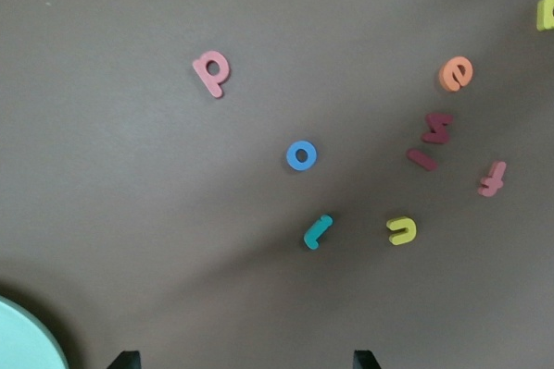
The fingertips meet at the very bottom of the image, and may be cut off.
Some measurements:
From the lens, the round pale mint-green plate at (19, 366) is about 32.6 cm away.
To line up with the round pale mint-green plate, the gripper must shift left.
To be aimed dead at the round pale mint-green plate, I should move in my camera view down.
